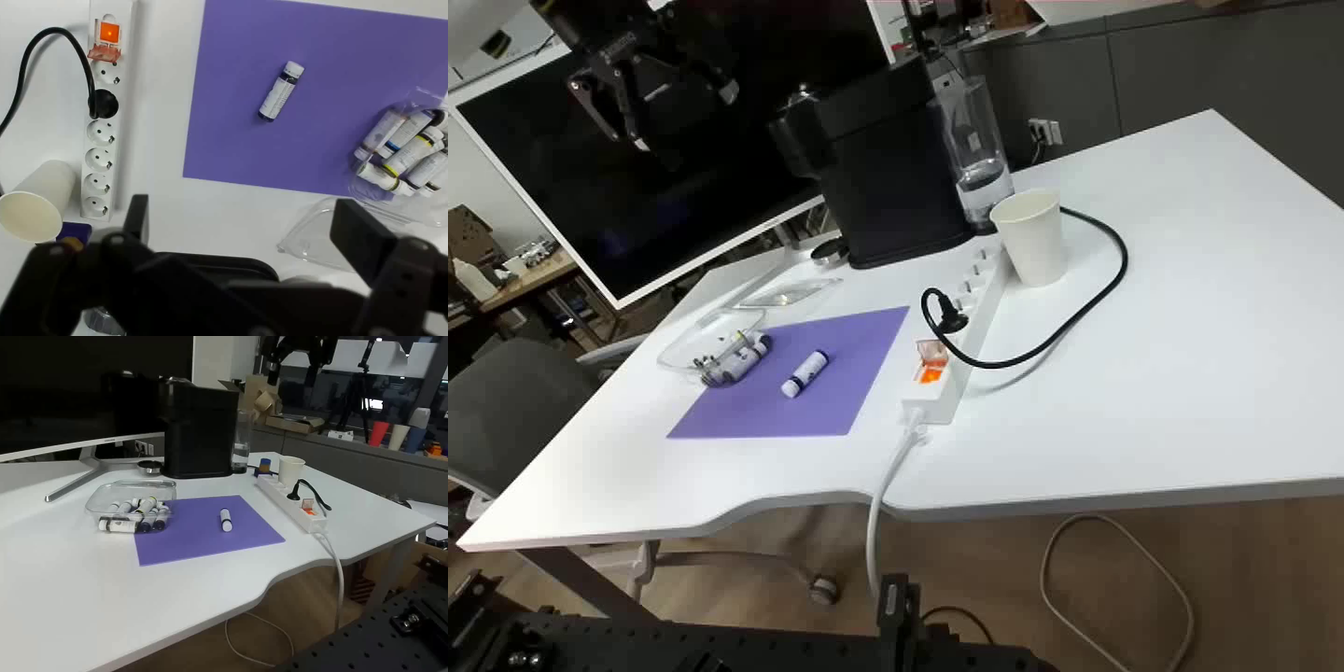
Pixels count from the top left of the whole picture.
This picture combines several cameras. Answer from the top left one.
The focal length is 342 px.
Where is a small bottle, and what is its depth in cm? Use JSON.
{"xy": [279, 93], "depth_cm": 43.7}
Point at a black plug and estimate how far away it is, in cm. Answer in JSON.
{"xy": [105, 103], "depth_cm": 44.2}
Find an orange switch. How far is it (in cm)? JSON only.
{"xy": [109, 33], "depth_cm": 40.4}
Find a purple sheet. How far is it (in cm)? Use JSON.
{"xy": [312, 122], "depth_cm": 47.9}
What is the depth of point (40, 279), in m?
0.094
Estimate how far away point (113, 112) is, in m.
0.452
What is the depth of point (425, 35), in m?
0.417
